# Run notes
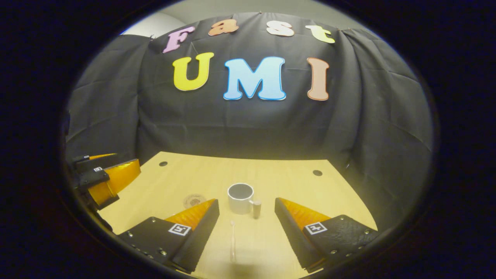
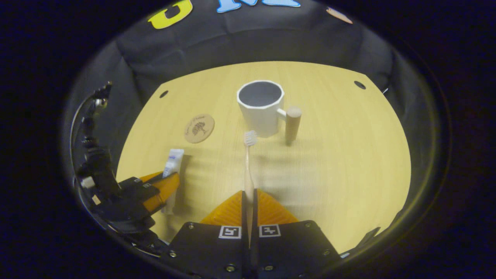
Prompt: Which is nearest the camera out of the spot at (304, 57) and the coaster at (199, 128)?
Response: The coaster at (199, 128)

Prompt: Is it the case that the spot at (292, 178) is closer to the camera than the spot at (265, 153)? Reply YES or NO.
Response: YES

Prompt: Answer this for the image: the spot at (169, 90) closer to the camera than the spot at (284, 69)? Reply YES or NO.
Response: NO

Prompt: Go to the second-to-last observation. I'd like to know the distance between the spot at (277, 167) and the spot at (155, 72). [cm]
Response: 117.7 cm

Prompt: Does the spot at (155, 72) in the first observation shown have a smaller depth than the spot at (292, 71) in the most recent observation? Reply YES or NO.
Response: NO

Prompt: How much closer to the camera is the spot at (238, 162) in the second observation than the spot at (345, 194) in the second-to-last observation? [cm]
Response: 11.4 cm

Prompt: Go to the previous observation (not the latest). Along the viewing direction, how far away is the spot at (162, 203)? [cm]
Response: 32.9 cm

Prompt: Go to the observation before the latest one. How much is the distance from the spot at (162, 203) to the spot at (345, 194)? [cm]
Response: 74.9 cm

